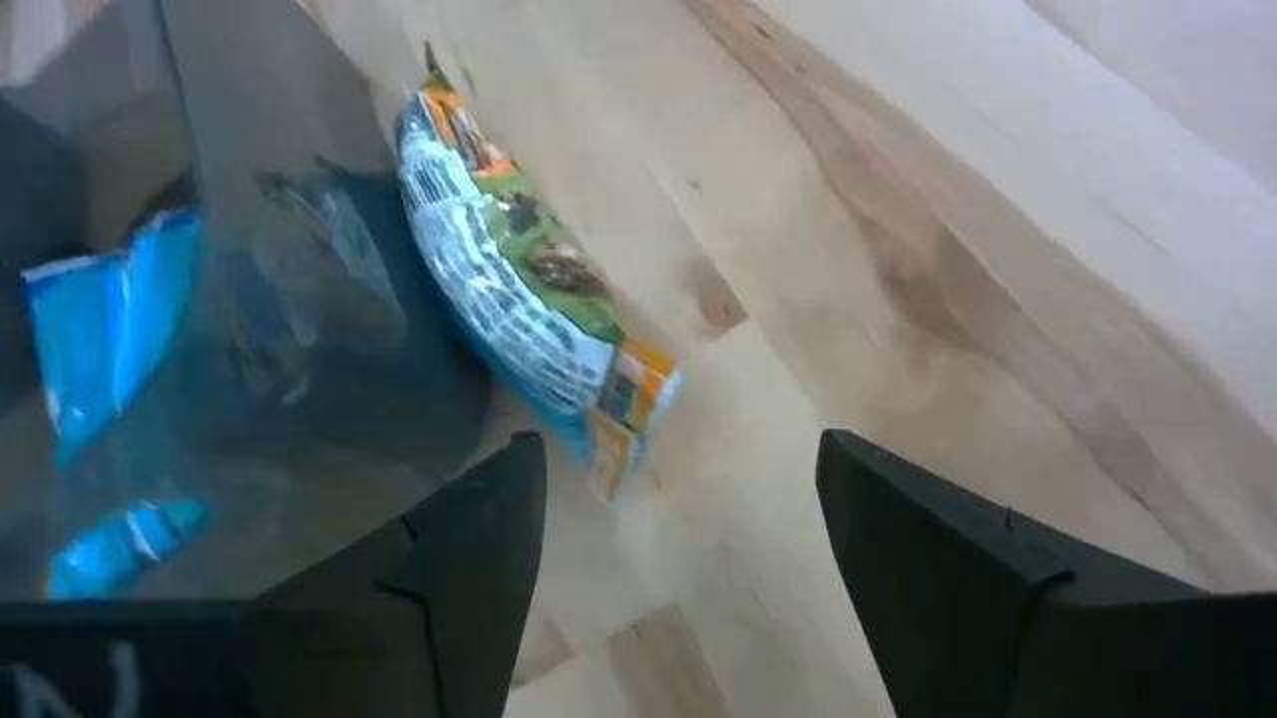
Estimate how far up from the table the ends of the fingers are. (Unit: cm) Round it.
3cm
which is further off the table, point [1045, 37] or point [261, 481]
Point [261, 481]
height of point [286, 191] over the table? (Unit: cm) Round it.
3cm
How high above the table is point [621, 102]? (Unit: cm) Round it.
0cm
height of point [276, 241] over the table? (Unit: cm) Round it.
3cm
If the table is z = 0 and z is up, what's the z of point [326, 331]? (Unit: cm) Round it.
2cm
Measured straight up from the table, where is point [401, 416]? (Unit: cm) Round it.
2cm
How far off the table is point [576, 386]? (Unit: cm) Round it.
2cm
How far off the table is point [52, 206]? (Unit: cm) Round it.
3cm
